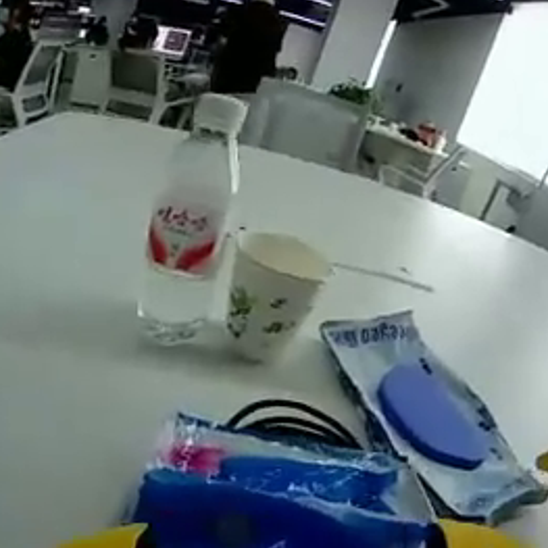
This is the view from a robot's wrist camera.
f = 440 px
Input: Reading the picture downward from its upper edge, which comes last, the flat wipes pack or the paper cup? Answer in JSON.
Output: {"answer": "the flat wipes pack"}
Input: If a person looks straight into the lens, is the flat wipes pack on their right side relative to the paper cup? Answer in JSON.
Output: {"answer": "no"}
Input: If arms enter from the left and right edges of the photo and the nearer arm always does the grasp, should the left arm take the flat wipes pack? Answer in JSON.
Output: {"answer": "no"}
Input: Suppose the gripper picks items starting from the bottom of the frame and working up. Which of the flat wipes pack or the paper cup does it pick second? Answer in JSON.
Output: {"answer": "the paper cup"}
